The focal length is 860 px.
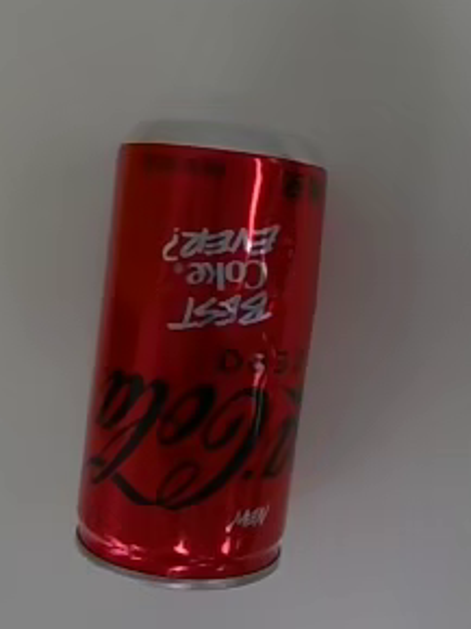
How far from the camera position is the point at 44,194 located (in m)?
0.251

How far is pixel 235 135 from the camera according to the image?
239 millimetres

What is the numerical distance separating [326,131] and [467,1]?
5.2 cm

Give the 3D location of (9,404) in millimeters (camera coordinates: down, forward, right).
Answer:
(26, 258, -67)

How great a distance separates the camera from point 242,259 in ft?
0.626

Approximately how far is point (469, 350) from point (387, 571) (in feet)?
0.212

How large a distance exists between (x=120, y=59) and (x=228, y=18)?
0.111ft

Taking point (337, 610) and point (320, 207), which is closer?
point (320, 207)

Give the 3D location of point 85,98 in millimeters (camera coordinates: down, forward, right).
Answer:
(-64, 247, -44)

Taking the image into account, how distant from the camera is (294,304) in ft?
0.658

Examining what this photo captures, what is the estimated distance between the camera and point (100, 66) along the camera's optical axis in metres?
0.245

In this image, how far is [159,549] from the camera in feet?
0.647

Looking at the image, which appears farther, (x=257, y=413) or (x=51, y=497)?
(x=51, y=497)

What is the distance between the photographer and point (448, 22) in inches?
8.88

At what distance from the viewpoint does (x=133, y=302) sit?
196 millimetres

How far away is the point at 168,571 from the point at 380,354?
0.081m

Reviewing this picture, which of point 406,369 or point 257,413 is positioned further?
point 406,369

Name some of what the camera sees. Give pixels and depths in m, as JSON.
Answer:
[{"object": "can", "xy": [198, 369], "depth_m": 0.192}]
